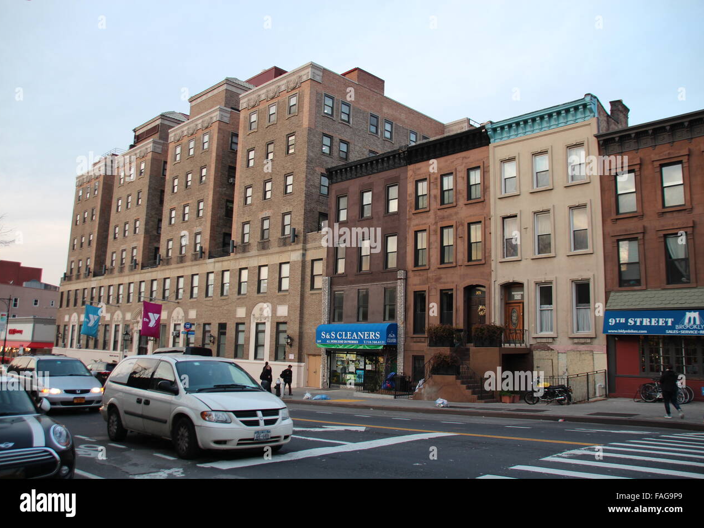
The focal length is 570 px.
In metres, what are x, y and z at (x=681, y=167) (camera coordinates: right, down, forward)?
(13.85, -4.06, 23.99)

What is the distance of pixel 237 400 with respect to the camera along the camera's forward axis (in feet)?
31.3

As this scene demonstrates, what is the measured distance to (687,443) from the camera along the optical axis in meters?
12.5

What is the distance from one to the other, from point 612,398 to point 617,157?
10.6 meters

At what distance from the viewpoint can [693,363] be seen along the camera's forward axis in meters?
22.3

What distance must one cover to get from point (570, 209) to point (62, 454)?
81.6 feet

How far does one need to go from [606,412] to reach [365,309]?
56.6ft

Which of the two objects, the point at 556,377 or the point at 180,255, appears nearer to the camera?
the point at 556,377

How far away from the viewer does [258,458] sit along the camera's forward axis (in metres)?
9.53

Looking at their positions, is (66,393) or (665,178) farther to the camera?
(665,178)

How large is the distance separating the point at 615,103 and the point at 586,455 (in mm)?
24166

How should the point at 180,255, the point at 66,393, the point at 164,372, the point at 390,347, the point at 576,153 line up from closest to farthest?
the point at 164,372 < the point at 66,393 < the point at 576,153 < the point at 390,347 < the point at 180,255

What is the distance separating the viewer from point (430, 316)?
31.4 m

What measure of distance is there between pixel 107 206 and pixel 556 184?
186 feet

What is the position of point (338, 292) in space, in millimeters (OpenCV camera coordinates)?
(-854, 1867, 36655)

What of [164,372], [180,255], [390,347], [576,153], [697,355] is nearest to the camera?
[164,372]

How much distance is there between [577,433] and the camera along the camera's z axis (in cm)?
1418

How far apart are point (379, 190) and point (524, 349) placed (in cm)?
1391

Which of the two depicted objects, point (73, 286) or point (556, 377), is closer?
point (556, 377)

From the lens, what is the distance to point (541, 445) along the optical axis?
11490mm

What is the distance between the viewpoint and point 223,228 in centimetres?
4926

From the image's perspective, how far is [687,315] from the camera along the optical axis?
22.3 meters

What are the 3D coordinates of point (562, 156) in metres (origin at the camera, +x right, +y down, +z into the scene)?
(10.19, -5.20, 27.61)
